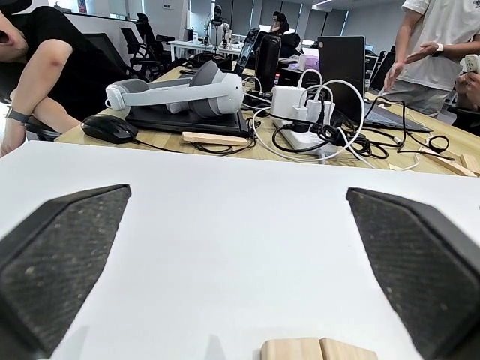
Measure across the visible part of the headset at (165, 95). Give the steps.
Real span ≈ 29.7 cm
Edges: (107, 105), (241, 84)
Span in the image = √((241 − 107)² + (105 − 84)²) = 136 px
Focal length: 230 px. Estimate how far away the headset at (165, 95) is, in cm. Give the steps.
Distance = focal length × real span / span in the image = 230 × 29.7 / 136 = 50.2 cm
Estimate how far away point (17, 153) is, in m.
0.352
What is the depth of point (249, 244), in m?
0.248
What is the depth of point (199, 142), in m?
0.464
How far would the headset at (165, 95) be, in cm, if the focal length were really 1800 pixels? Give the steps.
Distance = focal length × real span / span in the image = 1800 × 29.7 / 136 = 393.1 cm
